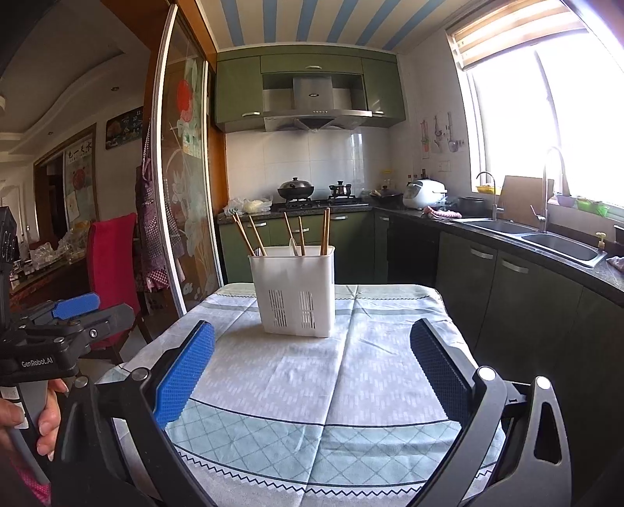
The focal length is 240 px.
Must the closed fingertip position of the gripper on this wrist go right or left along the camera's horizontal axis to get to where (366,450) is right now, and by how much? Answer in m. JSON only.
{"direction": "right", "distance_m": 0.061}

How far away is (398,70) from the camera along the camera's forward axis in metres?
1.730

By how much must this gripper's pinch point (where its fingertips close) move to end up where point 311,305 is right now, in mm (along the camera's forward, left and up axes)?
(274, -1, -45)

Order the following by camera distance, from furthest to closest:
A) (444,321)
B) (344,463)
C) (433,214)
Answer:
(433,214) → (444,321) → (344,463)

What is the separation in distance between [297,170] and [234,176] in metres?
0.628

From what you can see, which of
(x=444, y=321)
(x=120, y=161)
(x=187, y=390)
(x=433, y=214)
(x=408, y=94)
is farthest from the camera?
(x=120, y=161)

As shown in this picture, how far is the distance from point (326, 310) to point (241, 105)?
1988 mm

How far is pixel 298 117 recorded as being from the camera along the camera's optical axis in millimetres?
1783

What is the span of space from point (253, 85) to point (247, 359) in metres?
2.129

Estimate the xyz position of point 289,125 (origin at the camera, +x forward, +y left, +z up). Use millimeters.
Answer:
(2043, 196, 1256)

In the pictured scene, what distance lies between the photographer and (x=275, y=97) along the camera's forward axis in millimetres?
2022

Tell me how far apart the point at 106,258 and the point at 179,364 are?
1.109 meters

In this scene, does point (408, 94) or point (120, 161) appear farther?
point (120, 161)

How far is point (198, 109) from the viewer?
52.70 inches

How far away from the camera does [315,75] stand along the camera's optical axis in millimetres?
1746

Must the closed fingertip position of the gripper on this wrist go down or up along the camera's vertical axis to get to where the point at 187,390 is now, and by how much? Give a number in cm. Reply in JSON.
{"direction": "down", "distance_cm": 1.9}

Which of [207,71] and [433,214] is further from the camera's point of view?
[207,71]

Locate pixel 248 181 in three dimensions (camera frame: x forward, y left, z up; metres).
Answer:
(2.238, 0.610, 0.746)

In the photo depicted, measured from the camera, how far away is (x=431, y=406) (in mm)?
237

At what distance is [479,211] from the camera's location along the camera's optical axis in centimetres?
123.0

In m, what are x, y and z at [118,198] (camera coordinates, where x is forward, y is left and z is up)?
(2.067, 2.216, 0.687)

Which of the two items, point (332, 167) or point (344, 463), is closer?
point (344, 463)

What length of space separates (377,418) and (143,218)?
1352 mm

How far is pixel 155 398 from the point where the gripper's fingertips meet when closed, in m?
0.089

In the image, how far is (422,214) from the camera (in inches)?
47.41

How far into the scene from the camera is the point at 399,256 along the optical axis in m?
1.557

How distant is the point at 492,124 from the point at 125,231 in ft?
7.733
